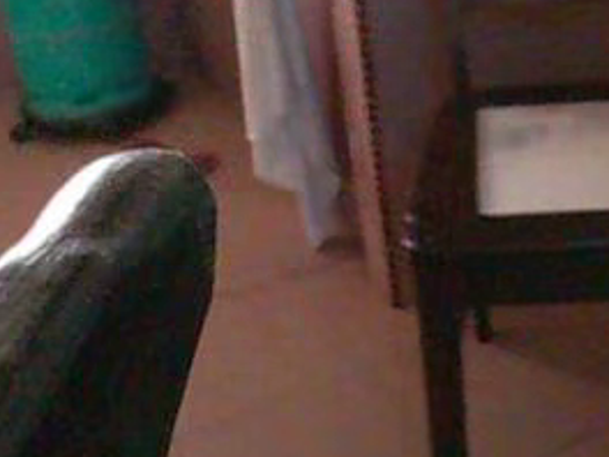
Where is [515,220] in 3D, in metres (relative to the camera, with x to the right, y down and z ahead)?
(0.194, -0.007, 0.847)

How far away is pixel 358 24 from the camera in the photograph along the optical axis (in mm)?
1146

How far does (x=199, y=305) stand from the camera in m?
0.101

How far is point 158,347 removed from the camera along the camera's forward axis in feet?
0.287

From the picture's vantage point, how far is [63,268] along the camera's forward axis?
78 millimetres

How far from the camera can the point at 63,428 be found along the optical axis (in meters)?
0.071

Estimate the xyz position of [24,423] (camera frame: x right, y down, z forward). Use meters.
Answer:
(-0.018, 0.013, 0.068)

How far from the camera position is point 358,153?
50.84 inches

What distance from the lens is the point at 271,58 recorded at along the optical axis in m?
1.293

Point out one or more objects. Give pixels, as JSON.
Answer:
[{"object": "dark wooden chair", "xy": [570, 130]}]

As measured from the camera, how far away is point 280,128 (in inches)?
53.33
